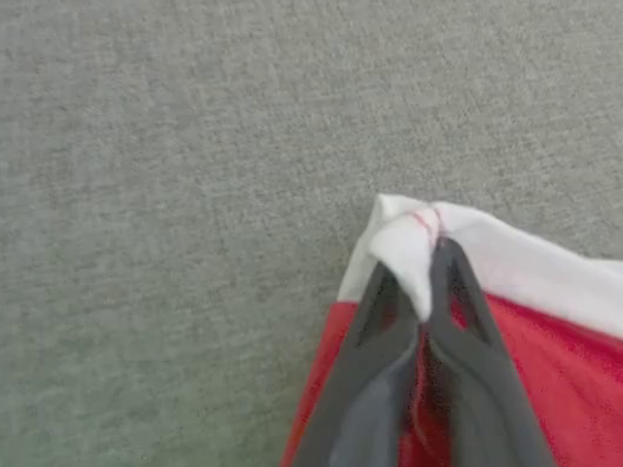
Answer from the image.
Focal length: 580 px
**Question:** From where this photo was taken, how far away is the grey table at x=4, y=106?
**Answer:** Measured from the camera, the grey table at x=4, y=106 is 11.2 centimeters away.

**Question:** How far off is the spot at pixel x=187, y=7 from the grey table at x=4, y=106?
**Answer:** The grey table at x=4, y=106 and the spot at pixel x=187, y=7 sit about 4.0 centimeters from each other.

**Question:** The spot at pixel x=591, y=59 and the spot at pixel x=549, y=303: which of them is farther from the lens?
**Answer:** Between the spot at pixel x=591, y=59 and the spot at pixel x=549, y=303, the one lying at greater depth is the spot at pixel x=591, y=59.

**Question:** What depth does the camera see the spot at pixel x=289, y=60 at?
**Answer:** The camera is separated from the spot at pixel x=289, y=60 by 11.8 centimeters.

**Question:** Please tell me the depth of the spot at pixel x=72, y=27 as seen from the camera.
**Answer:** The z-distance from the camera to the spot at pixel x=72, y=27 is 12.1 centimeters.

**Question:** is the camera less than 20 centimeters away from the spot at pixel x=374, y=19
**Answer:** yes

